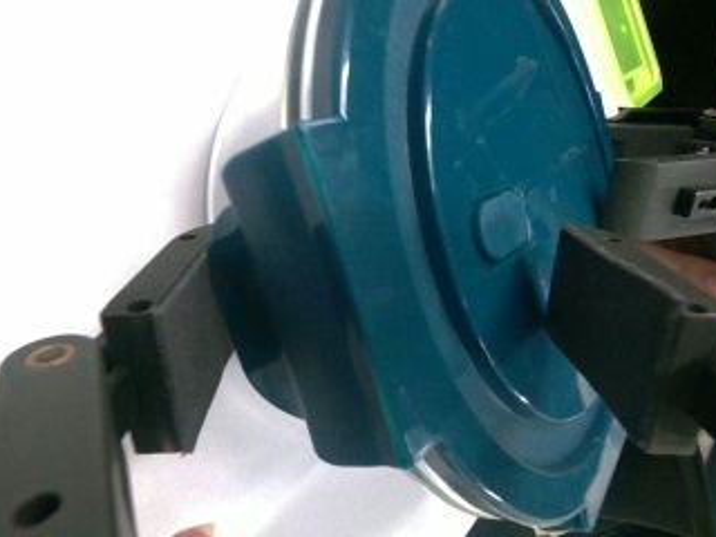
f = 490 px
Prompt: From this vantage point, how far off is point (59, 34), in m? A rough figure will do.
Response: 0.11 m

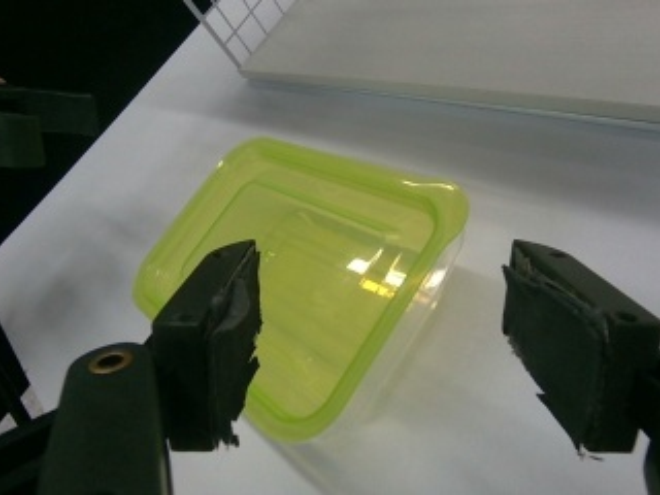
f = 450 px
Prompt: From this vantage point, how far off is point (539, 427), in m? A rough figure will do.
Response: 0.16 m

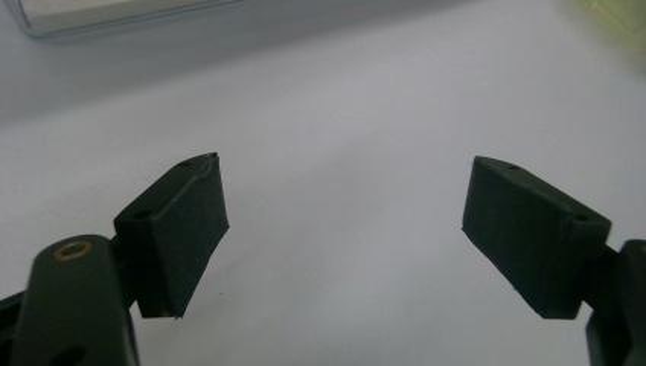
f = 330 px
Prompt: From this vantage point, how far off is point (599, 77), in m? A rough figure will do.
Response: 0.28 m

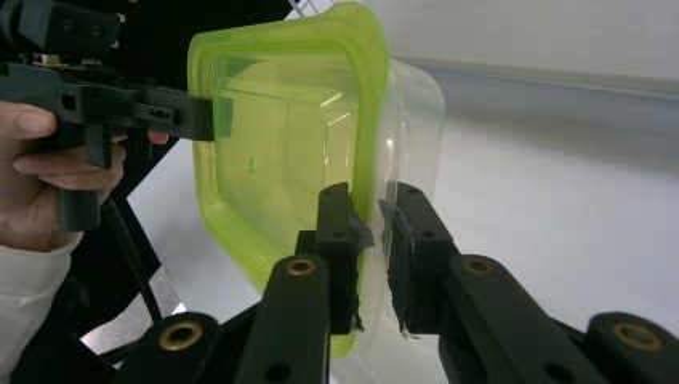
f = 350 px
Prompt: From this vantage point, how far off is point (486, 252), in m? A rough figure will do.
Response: 0.20 m

